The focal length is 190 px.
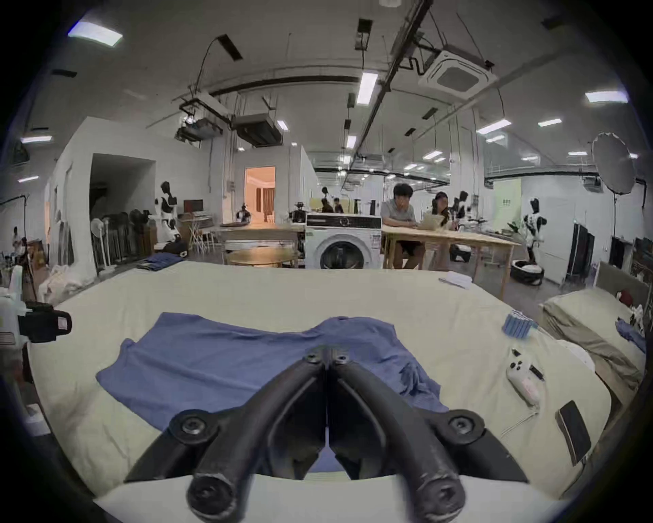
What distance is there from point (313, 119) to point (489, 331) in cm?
890.0

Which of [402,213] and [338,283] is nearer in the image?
[338,283]

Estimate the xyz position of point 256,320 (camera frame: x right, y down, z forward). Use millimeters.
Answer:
(-196, 165, 508)

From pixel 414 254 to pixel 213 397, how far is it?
7.380ft

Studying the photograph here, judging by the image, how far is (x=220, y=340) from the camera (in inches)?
15.02

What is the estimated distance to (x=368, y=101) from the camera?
320.3cm

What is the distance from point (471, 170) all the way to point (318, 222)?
21.484ft

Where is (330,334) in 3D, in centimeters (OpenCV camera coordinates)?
(0.9, 15.8, 40.1)

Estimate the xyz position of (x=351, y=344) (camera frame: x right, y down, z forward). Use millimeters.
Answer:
(53, 175, 382)

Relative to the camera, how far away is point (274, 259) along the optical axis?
1713 mm

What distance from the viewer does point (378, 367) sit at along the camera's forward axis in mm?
338

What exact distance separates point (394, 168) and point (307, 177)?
4.080m

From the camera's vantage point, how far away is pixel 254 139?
4.907m

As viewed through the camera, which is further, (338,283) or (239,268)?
(239,268)

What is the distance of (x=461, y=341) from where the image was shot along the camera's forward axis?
1.317 ft

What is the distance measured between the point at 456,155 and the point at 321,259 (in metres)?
6.634

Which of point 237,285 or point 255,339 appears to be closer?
point 255,339

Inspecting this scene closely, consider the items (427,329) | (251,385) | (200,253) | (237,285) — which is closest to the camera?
(251,385)

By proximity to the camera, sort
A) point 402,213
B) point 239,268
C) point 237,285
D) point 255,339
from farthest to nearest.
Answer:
point 402,213
point 239,268
point 237,285
point 255,339

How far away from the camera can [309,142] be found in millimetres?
7469

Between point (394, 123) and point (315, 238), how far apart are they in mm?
8646

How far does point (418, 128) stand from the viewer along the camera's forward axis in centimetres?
683.3

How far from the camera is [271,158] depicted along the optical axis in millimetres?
5730
